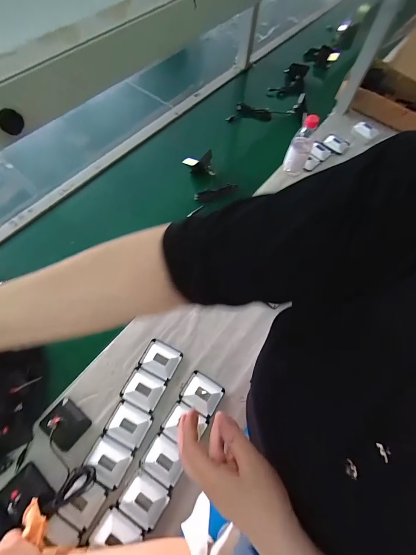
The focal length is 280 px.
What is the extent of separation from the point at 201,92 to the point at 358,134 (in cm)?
61.2

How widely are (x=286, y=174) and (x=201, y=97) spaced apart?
19.76 inches

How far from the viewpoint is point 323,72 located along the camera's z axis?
4.244 ft

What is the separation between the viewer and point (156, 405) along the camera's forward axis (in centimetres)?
58.6

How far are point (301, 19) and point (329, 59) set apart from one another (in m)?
0.51

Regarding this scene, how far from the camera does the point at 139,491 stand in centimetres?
51.3

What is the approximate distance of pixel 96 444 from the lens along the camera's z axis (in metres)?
0.55

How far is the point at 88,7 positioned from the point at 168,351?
0.57 m

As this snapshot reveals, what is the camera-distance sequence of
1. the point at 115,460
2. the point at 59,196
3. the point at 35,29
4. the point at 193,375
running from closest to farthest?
1. the point at 35,29
2. the point at 115,460
3. the point at 193,375
4. the point at 59,196

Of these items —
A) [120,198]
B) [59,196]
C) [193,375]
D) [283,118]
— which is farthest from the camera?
[283,118]

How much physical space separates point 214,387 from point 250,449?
1.140 feet

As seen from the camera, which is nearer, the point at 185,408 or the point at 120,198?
the point at 185,408

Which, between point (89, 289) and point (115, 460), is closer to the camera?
point (89, 289)

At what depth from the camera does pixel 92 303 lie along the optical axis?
0.28 meters

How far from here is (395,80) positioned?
1.14 meters

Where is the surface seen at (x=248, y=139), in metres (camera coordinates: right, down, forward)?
(0.158, -0.545, 1.116)

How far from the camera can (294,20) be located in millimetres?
1524

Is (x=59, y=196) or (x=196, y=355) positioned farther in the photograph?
(x=59, y=196)

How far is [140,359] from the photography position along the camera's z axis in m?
0.62

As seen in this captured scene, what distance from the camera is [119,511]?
1.647 ft

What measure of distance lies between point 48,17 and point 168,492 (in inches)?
28.92

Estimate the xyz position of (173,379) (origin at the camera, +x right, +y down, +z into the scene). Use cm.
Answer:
(-7.5, 22.2, 61.6)

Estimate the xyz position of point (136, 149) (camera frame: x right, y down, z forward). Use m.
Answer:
(-0.245, -0.436, 0.966)
